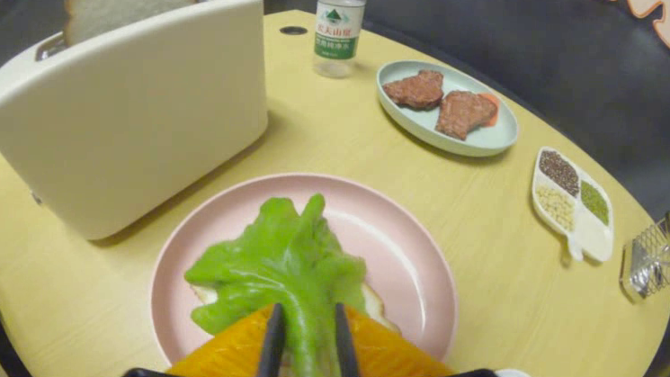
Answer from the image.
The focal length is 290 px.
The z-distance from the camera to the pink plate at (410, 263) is 21.8 centimeters.
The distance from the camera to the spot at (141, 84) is 14.5 centimeters.
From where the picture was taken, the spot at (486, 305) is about 22.1 centimeters away.
